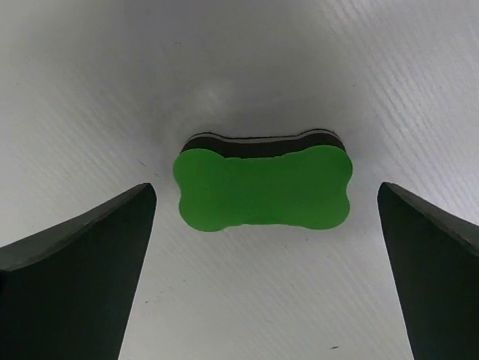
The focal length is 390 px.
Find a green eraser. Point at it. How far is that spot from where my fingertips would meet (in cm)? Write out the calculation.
Where the fingertips would meet: at (264, 195), depth ~ 14.9 cm
Green eraser: at (288, 181), depth ~ 16.0 cm
Ahead = object depth - fingertip depth = 16.0 - 14.9 = 1.1 cm
Right of the fingertips ~ 1.0 cm
Down from the fingertips ~ -0.4 cm
Distance = sqrt(ahead**2 + right**2 + down**2) = sqrt(1.1**2 + 1.0**2 + (-0.4)**2) = 1.5 cm
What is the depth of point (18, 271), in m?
0.07
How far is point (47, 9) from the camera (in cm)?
14.7
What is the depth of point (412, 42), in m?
0.15
